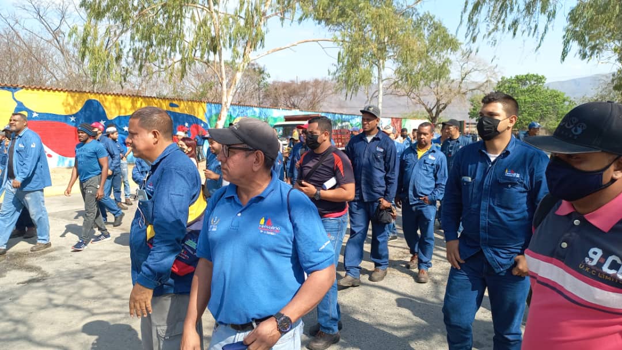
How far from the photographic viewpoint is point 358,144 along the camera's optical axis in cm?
527

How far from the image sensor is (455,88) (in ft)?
160

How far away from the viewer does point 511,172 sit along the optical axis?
269 cm

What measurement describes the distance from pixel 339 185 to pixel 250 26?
12978 mm

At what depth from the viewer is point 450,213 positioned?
119 inches

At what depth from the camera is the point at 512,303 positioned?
8.63 feet

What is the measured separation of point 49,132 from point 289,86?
36075 millimetres

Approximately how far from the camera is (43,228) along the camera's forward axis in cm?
646

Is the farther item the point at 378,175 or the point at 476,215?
the point at 378,175

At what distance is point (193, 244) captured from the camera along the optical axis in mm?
2467

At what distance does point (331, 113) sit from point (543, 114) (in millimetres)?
49923

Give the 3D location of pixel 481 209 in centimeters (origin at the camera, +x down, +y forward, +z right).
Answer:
(23, 275, 114)

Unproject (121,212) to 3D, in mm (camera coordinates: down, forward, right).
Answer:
(750, 8156, -3759)

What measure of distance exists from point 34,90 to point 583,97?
1975 inches

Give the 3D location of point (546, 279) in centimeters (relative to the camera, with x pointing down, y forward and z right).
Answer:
(43, 168, 97)

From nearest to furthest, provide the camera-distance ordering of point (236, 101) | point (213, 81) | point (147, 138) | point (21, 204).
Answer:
point (147, 138) → point (21, 204) → point (213, 81) → point (236, 101)

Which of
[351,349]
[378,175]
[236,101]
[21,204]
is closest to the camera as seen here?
[351,349]

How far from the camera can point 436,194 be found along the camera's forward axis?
550cm

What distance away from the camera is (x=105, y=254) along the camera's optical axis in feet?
20.7

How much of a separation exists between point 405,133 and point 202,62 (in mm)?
8147

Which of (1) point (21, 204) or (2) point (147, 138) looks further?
(1) point (21, 204)

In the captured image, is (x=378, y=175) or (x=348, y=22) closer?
(x=378, y=175)

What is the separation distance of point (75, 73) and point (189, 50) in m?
15.2
